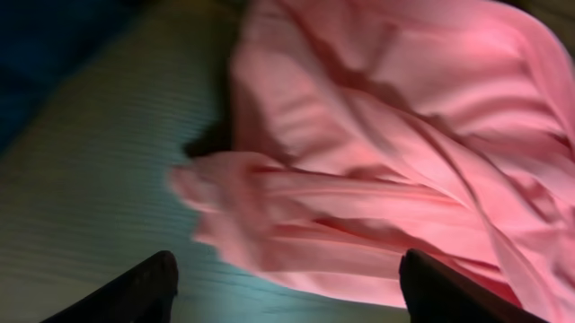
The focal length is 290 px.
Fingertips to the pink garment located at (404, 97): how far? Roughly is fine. 0.12m.
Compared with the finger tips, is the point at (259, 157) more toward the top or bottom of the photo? Top.
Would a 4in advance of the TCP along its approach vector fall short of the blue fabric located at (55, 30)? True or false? False.
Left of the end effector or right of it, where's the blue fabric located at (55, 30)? Left.
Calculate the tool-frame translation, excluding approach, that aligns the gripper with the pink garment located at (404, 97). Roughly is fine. 0.07m to the right and 0.03m up.
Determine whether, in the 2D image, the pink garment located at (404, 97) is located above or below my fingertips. Above.
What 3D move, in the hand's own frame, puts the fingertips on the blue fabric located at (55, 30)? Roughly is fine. 0.11m to the left, 0.07m up and 0.08m forward.
